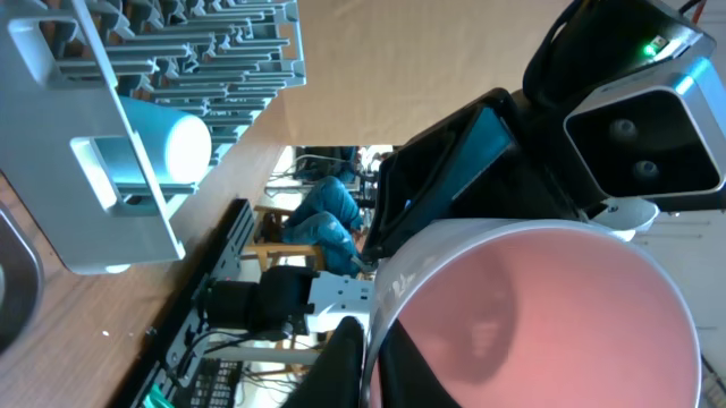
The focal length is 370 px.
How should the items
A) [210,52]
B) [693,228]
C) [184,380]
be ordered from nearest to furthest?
[184,380] → [210,52] → [693,228]

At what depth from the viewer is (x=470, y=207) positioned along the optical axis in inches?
6.48

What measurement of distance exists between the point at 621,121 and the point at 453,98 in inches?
29.77

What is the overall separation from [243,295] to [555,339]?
414 millimetres

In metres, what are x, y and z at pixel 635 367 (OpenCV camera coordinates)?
(0.080, 0.048, 0.108)

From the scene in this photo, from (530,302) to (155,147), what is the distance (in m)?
0.27

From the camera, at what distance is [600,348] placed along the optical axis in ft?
0.37

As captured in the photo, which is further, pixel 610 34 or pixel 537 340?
pixel 610 34

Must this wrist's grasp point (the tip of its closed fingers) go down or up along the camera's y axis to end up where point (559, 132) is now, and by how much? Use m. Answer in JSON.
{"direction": "up", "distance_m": 0.064}

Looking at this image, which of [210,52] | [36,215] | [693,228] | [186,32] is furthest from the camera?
[693,228]

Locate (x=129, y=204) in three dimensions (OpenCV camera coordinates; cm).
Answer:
(-18.2, 0.0, 28.2)

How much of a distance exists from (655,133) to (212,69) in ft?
1.60

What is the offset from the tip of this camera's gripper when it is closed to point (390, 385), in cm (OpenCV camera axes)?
(0.5, -0.3, -3.3)

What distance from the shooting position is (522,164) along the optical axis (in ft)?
0.55

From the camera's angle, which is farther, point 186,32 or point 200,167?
point 186,32

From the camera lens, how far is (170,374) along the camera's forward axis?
0.42 meters

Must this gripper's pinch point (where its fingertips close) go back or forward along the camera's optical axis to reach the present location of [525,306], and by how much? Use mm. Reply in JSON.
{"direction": "forward", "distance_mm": 31}

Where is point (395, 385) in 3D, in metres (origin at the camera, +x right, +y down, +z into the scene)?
(0.005, 0.030, 0.062)

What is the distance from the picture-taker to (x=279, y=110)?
0.86 meters

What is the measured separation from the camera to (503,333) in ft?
0.43

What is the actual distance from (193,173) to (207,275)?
23.1 cm

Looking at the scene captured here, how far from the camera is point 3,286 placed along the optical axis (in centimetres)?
25.3

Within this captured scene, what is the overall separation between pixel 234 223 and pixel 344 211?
161.9 centimetres

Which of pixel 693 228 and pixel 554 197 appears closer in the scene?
pixel 554 197

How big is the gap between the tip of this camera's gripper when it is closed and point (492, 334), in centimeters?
6.1

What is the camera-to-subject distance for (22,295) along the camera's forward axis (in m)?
0.26

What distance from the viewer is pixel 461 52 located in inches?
31.43
